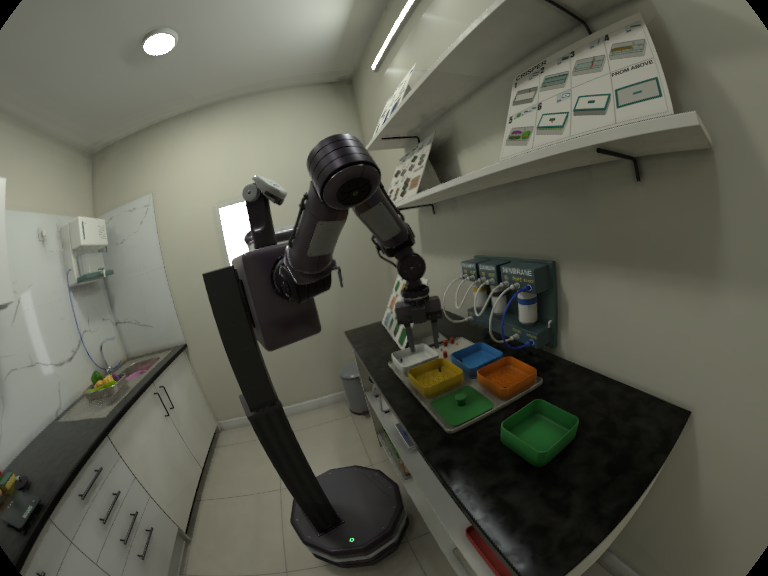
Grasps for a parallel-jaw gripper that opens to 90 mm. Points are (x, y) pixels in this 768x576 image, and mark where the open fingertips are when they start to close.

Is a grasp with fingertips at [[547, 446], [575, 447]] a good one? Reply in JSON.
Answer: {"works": true}

